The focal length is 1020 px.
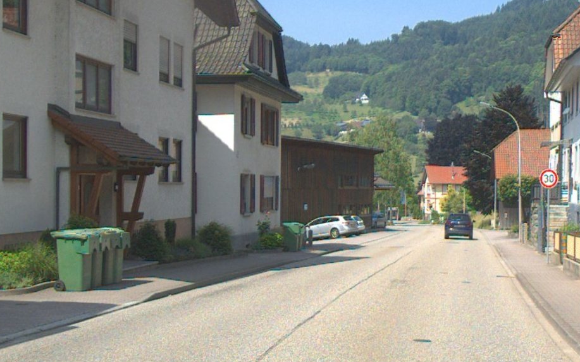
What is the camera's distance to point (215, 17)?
3425 cm

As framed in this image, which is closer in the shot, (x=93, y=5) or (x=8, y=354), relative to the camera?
(x=8, y=354)

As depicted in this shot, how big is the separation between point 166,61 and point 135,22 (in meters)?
2.87

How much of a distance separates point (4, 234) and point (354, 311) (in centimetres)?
824

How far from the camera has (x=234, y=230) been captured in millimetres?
39377

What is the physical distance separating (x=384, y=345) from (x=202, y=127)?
2809 cm

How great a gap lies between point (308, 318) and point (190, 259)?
1461cm

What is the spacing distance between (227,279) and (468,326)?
11015mm

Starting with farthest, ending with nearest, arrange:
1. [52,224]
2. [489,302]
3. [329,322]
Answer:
[52,224] → [489,302] → [329,322]

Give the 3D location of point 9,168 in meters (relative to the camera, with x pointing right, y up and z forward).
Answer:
(-6.26, 0.25, 23.49)

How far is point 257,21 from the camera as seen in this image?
41.6 m

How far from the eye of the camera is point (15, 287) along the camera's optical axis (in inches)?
748

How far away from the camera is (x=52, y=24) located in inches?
905

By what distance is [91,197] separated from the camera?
25.9 meters

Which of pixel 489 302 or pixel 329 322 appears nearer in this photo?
pixel 329 322

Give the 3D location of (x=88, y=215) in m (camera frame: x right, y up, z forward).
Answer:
(-4.47, -0.74, 23.12)

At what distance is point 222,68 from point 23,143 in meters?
17.8

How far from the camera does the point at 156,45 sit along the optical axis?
29.9 meters

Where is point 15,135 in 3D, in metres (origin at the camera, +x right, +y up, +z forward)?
(-5.71, 0.90, 21.88)

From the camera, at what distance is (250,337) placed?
12.7 m

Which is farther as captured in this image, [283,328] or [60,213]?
[60,213]

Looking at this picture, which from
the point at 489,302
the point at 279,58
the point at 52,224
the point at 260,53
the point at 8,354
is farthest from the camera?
the point at 279,58

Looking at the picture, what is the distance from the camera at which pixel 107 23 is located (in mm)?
25384
